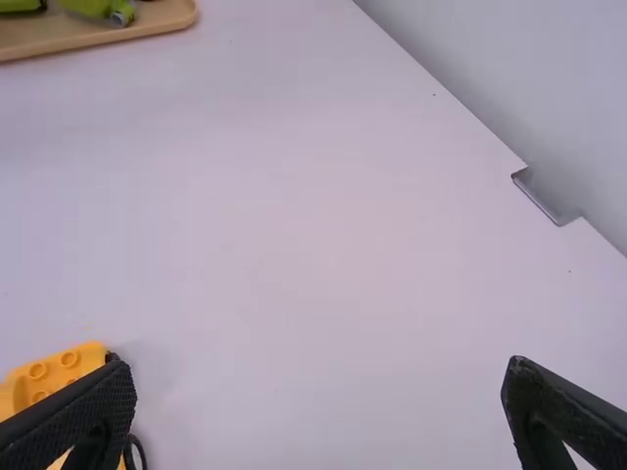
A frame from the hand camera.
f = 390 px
Quick one: point (215, 215) nearer the lens than point (120, 313)?
no
Quick one: point (439, 214) nearer the lens than point (355, 393)?
no
Give me the depth of point (557, 361). In inches, please. Tell me briefly.
I'd estimate 10.6 inches.
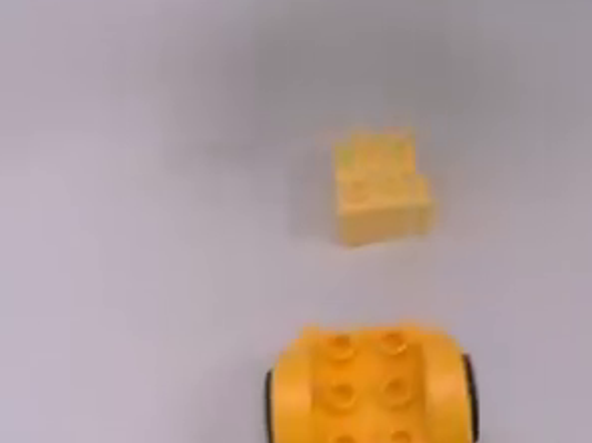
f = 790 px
Quick one: point (9, 141) nearer the lens than point (536, 293)?
no
Give me the depth of point (189, 267). In inches, please. Tell me briefly.
I'd estimate 11.6 inches.
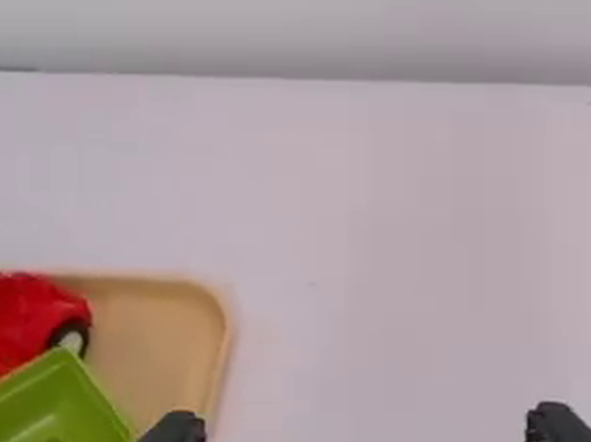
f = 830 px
Quick one: point (414, 339) nearer the lens than point (303, 94)?
yes
Give me the depth of point (560, 369). In inches, please. Tell me briefly.
I'd estimate 15.0 inches.
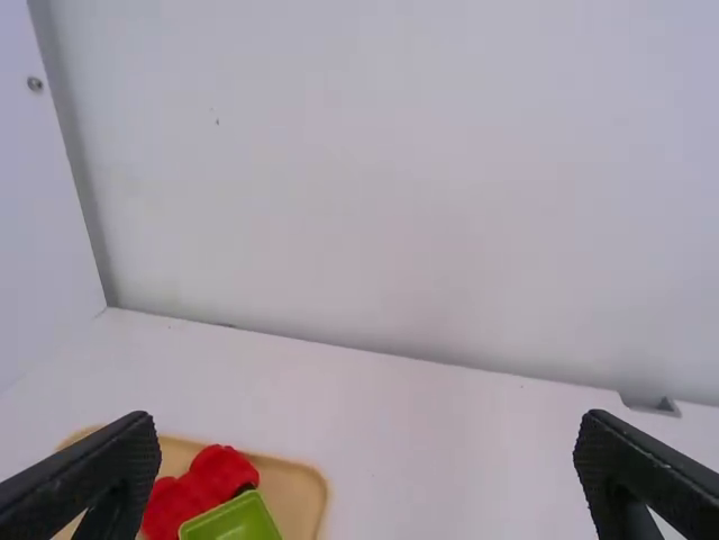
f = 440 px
Quick one: point (200, 356) nearer the lens than point (362, 434)?
no
Give me the depth of point (485, 456). In inches, please. Tell me briefly.
I'd estimate 18.0 inches.
